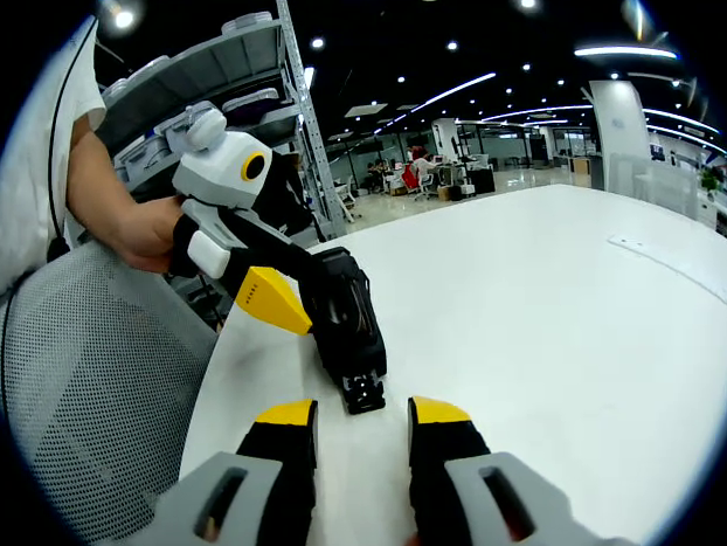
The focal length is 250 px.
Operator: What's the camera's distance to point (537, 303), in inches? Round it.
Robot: It's 7 in away.
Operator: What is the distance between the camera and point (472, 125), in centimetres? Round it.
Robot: Around 501 cm.
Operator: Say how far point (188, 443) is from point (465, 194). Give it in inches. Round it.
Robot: It's about 174 in.
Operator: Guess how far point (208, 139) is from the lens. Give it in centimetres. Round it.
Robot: Approximately 14 cm.
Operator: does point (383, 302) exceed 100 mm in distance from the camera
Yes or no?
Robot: yes
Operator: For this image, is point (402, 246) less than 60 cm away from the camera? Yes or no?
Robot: yes
